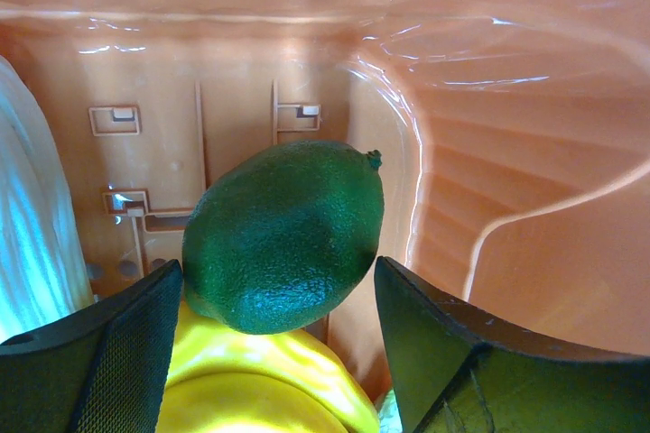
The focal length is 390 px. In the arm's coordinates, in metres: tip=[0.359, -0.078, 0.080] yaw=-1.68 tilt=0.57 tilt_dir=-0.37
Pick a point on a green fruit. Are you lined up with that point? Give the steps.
Green fruit: at (283, 229)
Spot straight below the gripper: (280, 267)
Error right in the image ≈ -0.004 m
Error up in the image ≈ 0.024 m
Image right, in the arm's axes = (cos(yaw), sin(yaw)) = (cos(-1.68), sin(-1.68)) = (-0.109, -0.994)
Image up, in the arm's axes = (-sin(yaw), cos(yaw)) = (0.994, -0.109)
Move = error right × image right + error up × image up = -0.004 × (-0.109, -0.994) + 0.024 × (0.994, -0.109) = (0.024, 0.001) m
Target = tip + move = (0.359, -0.078) + (0.024, 0.001) = (0.383, -0.077) m
Distance to move = √(0.024² + 0.001²) = 0.024 m
Lined up (within 0.02 m)? 0.024 ≥ 0.02, so no
